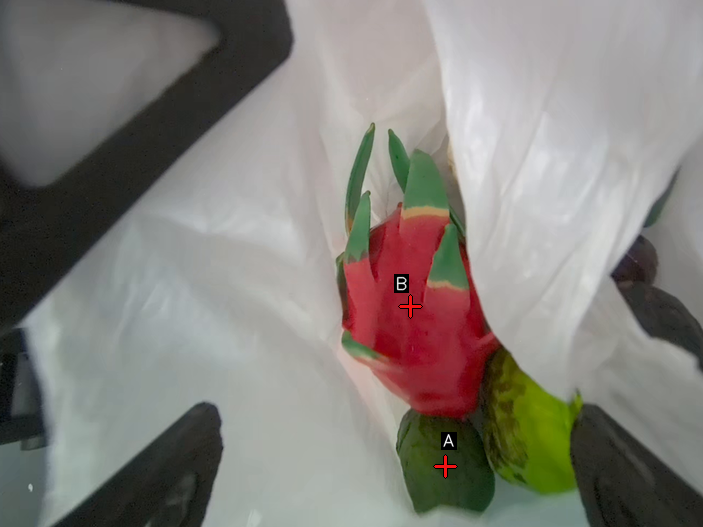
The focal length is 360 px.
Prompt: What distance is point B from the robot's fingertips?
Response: 10.2 centimeters

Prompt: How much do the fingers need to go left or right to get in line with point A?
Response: Right by 2.7 centimeters

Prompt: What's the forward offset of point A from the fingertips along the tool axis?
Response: 6.7 centimeters

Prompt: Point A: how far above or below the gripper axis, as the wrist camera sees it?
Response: Down by 12.3 centimeters

